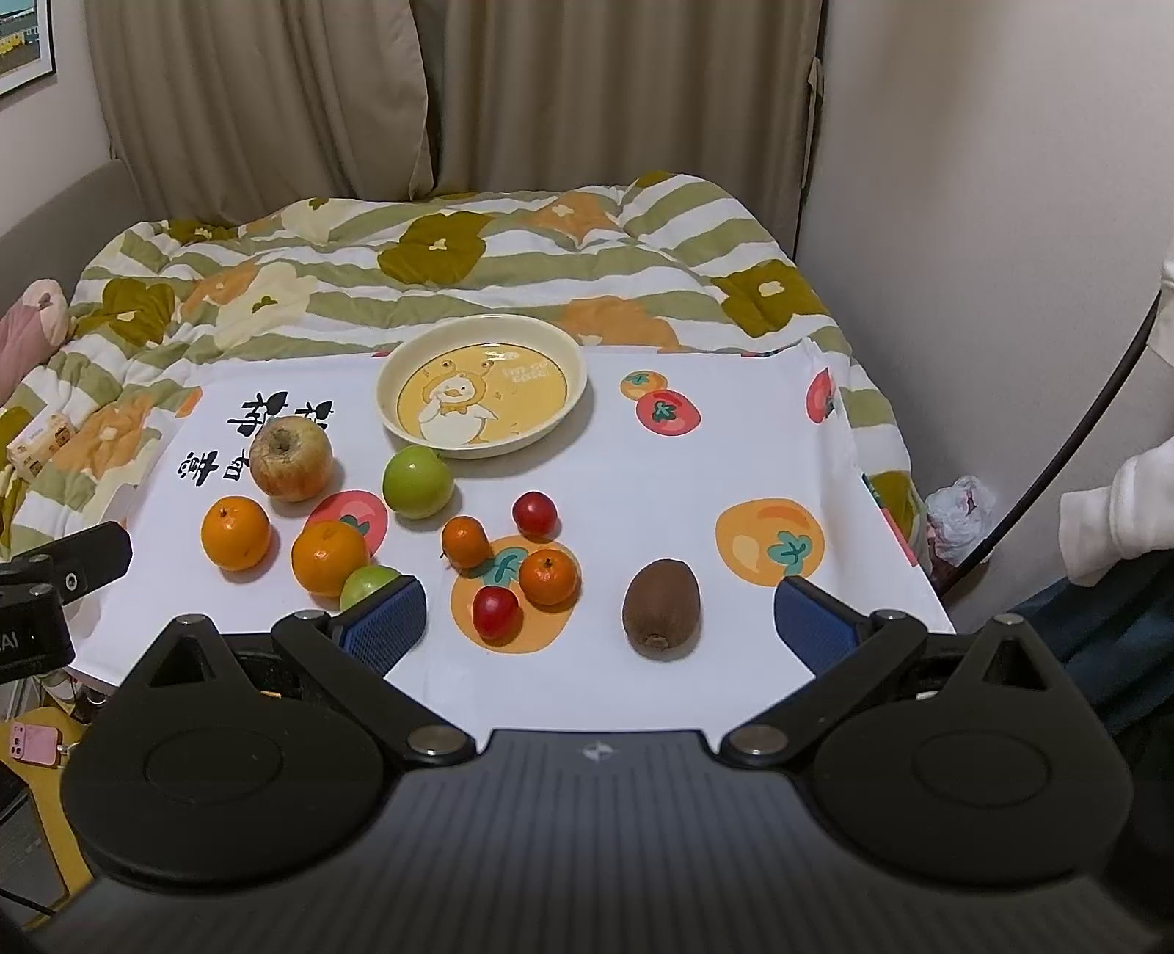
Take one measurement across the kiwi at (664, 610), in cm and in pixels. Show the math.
True size ~ 5.1 cm
Endpoints: (622, 610), (702, 610)
Apparent size = 702 - 622 = 80 px
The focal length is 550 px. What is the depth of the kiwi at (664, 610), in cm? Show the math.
Distance from the camera = focal length * true size / apparent size = 550 * 5.1 / 80 = 35.1 cm
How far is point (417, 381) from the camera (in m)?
0.52
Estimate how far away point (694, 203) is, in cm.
113.6
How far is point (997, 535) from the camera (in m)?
0.52
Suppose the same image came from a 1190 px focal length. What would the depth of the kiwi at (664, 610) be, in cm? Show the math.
Distance from the camera = focal length * true size / apparent size = 1190 * 5.1 / 80 = 75.9 cm
